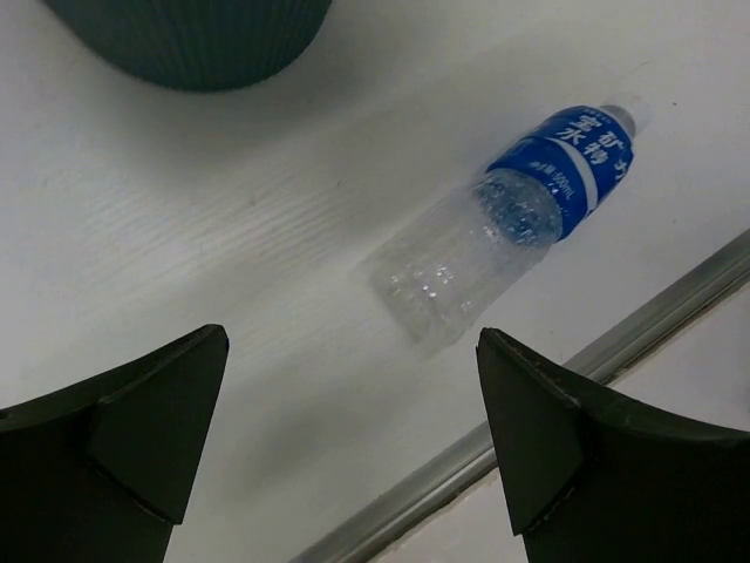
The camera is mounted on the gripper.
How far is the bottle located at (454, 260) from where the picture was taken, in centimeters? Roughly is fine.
30 centimeters
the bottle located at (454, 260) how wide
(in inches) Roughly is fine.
2 inches
